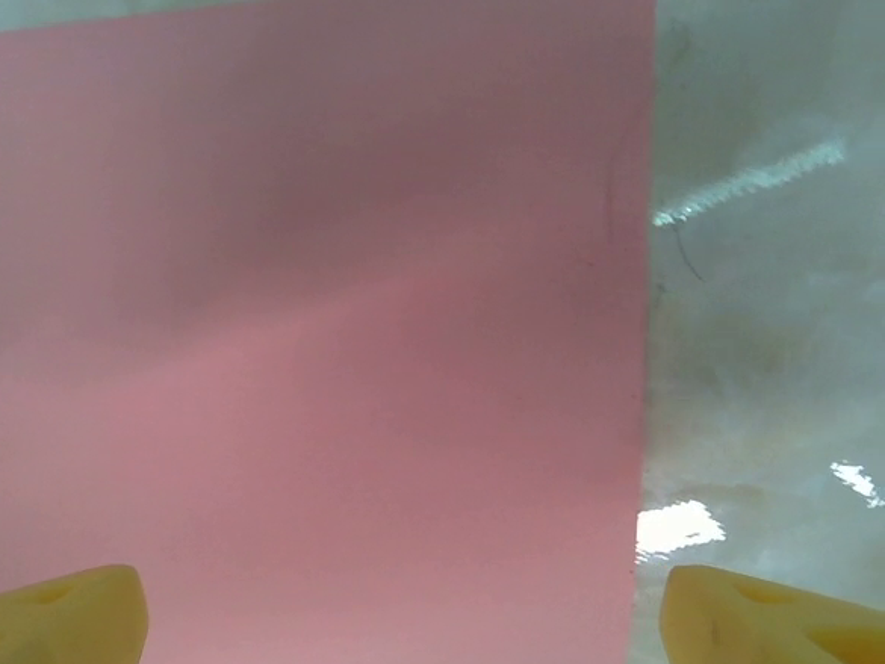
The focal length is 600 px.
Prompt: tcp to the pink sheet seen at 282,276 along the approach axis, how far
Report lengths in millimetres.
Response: 58

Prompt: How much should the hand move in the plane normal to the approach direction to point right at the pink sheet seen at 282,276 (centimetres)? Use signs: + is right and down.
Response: [-2.7, -3.4]

